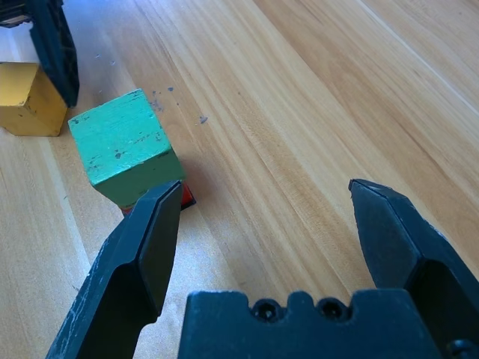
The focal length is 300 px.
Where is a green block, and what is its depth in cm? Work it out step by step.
Position in the image: (129, 157)
Edge pixels: (85, 170), (163, 131)
Span in pixels = √((163 − 85)² + (170 − 131)²) = 87 px
Real span ≈ 3.9 cm
Distance from the camera = focal length × real span ÷ span in pixels = 300 × 3.9 ÷ 87 = 13.4 cm
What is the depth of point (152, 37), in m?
0.27
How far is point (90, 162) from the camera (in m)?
0.13
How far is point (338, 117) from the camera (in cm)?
23.0
